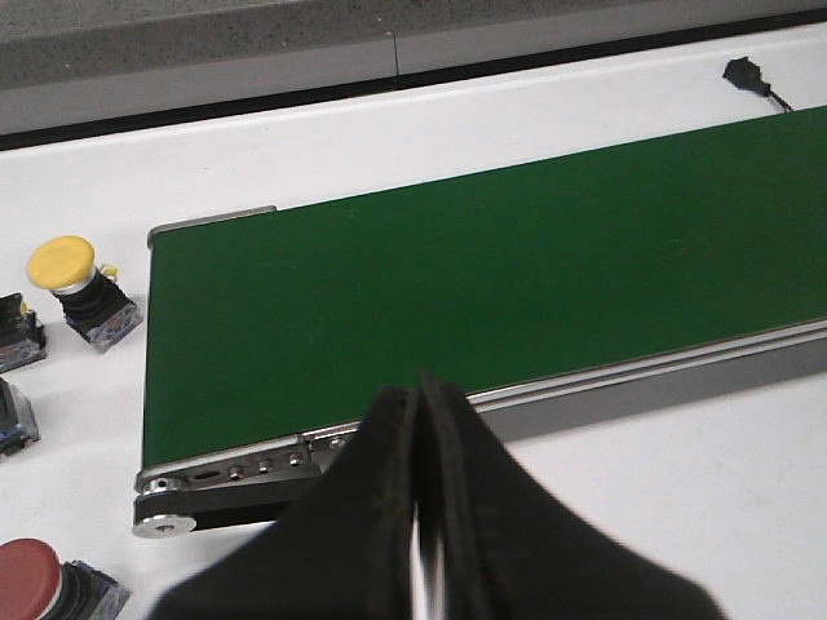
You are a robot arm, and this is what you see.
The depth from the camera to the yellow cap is 14.5 in.
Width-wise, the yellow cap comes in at 1.4 in.
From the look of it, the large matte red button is 10.7 in from the camera.
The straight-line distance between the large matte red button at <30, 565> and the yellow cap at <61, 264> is 6.6 in.
